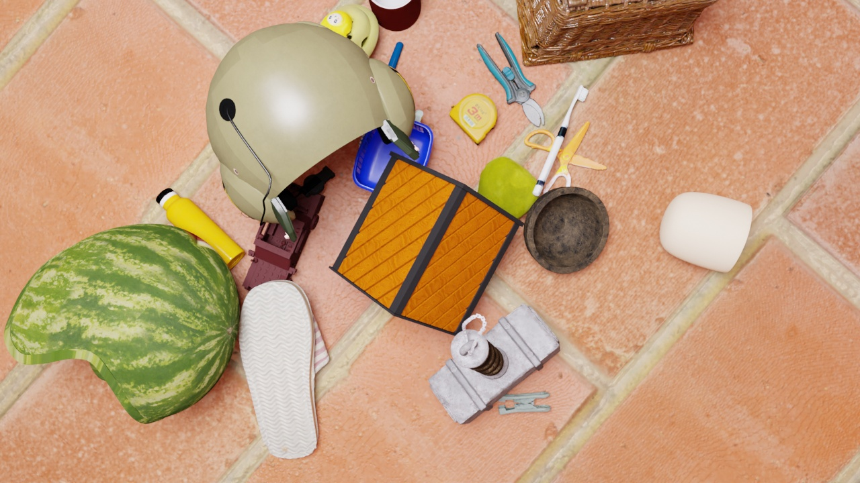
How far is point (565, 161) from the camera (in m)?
0.888
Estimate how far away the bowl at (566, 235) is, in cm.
86.5
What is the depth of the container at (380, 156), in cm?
87.8
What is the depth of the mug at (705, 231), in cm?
84.9
